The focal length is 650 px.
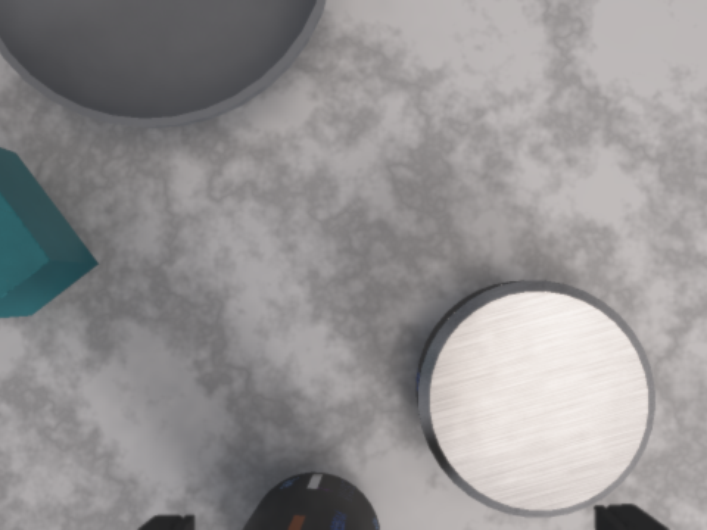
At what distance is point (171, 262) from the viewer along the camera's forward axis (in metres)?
0.275

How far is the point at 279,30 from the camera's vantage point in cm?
26.4

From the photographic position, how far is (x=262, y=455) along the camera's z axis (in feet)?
0.884

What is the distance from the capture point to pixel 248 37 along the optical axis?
0.271m

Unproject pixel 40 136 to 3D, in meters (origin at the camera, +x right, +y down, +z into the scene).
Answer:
(-0.131, -0.054, 0.281)

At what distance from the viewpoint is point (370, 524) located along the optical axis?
0.791 ft

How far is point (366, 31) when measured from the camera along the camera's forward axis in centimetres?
27.2

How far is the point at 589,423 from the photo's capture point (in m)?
0.226

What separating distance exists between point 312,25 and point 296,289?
103mm

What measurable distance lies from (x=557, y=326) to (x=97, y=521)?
201 millimetres

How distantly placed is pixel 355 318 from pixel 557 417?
88 millimetres

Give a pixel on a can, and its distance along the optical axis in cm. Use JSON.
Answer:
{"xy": [535, 398], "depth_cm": 22.8}

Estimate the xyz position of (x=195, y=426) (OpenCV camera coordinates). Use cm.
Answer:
(-6.5, 6.6, 27.2)

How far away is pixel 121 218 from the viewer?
0.277 metres

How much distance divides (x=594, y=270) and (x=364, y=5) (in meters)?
0.145
